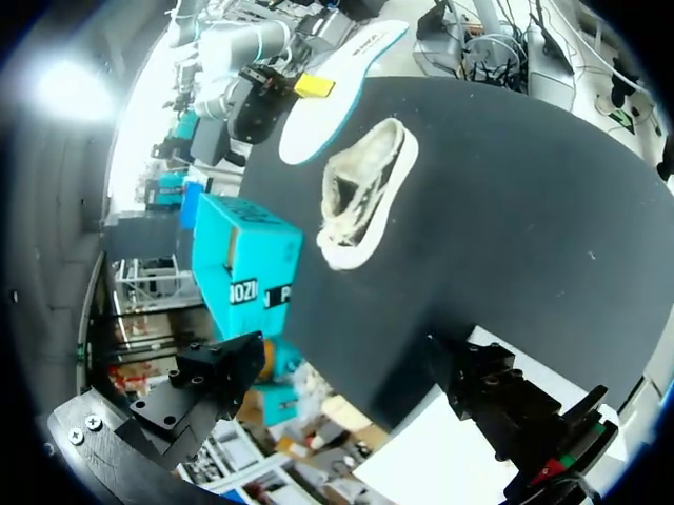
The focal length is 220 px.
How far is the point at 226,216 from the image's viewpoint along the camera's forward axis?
0.421 metres

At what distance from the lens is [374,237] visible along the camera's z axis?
1.165ft

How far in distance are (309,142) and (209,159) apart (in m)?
1.310

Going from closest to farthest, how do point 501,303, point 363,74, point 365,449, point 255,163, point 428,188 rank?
point 363,74 < point 501,303 < point 428,188 < point 255,163 < point 365,449

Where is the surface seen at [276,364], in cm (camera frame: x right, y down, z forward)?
(-51.9, 81.1, 152.2)

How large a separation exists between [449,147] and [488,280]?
0.671 feet

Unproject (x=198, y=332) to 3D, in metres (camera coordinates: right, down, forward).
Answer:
(-2.528, 1.284, 3.117)

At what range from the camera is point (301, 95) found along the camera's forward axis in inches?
7.70

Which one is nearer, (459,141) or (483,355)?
(483,355)

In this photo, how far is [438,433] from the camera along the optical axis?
0.542 ft

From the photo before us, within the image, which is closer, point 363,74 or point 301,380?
point 363,74

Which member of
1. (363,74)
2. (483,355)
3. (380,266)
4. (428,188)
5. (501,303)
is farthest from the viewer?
(380,266)

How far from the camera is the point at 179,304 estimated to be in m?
3.311

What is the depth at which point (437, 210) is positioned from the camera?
0.305m

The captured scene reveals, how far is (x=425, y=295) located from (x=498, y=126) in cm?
28.8

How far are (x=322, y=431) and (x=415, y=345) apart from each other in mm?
1453

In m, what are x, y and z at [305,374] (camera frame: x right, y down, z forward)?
(-0.270, 0.816, 1.418)

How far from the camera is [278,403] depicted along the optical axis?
1.290m

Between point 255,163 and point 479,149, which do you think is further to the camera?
point 255,163

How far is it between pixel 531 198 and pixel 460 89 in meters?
0.213

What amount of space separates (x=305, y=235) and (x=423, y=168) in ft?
0.941

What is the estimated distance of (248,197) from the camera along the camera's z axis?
675 millimetres

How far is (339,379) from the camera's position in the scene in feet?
1.441
